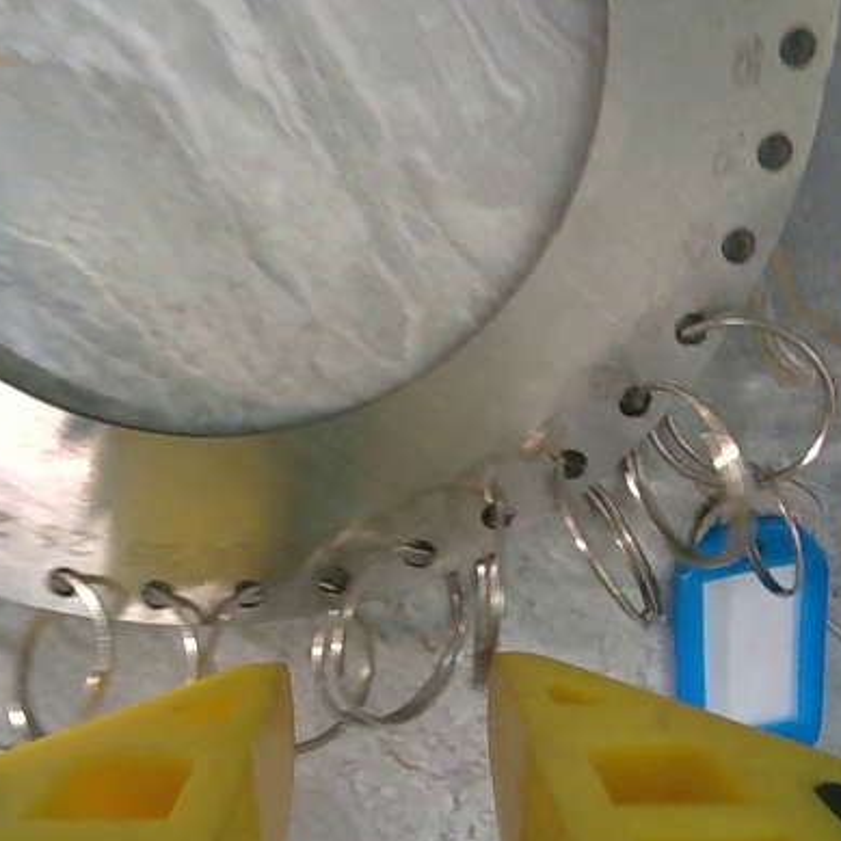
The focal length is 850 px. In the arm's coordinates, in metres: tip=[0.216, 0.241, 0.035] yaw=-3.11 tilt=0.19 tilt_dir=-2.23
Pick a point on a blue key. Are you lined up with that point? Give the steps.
Blue key: at (749, 625)
Spot straight below the gripper: (371, 591)
Offset right in the picture ≈ 0.057 m
Offset up in the picture ≈ -0.011 m
Picture right, in the arm's axes = (cos(yaw), sin(yaw)) = (cos(-3.11), sin(-3.11)) = (-1.000, -0.032)
Picture up, in the arm's axes = (-sin(yaw), cos(yaw)) = (0.032, -1.000)
Move = offset right × picture right + offset up × picture up = 0.057 × (-1.000, -0.032) + (-0.011) × (0.032, -1.000) = (-0.057, 0.009) m
Target = tip + move = (0.216, 0.241) + (-0.057, 0.009) = (0.159, 0.250) m
Distance to move = √((-0.057)² + 0.009²) = 0.058 m
Lined up (within 0.02 m)? 0.058 ≥ 0.02, so no
